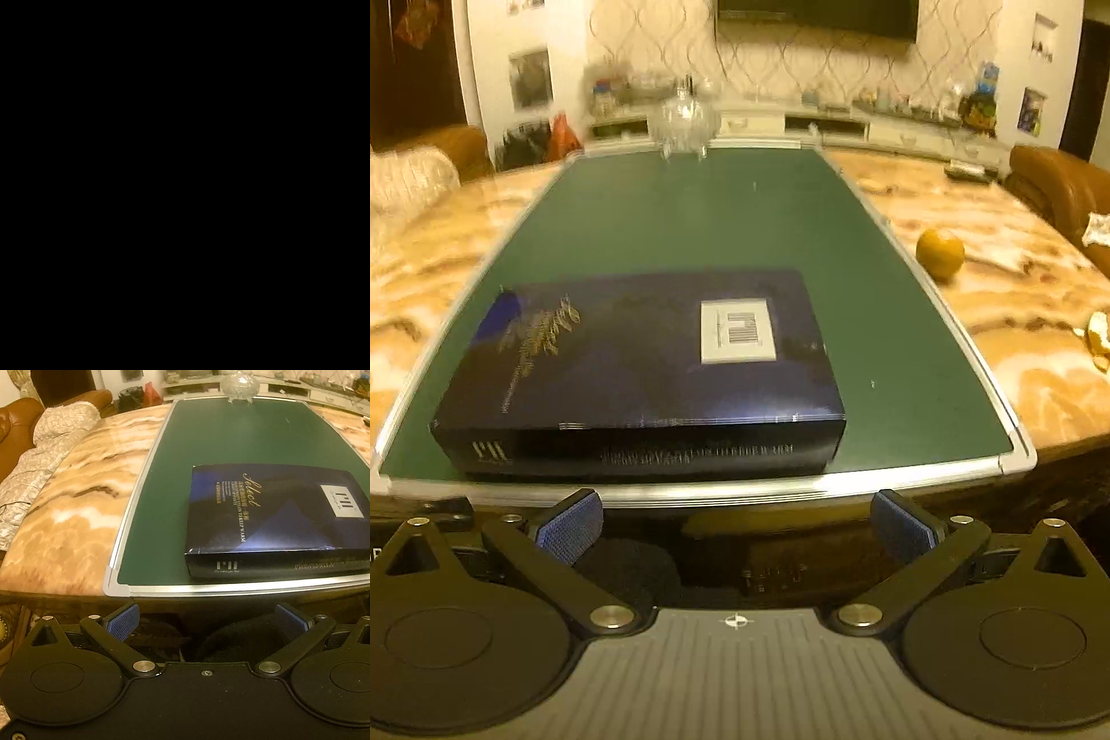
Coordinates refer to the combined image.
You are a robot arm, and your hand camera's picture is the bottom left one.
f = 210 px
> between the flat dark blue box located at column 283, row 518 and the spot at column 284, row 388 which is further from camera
the spot at column 284, row 388
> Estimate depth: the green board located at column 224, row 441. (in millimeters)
459 millimeters
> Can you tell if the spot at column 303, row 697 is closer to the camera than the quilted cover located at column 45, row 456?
yes
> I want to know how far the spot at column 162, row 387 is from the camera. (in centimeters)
158.2 centimeters
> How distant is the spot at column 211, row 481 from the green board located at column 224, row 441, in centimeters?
25.5 centimeters
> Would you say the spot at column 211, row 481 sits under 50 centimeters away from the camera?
yes
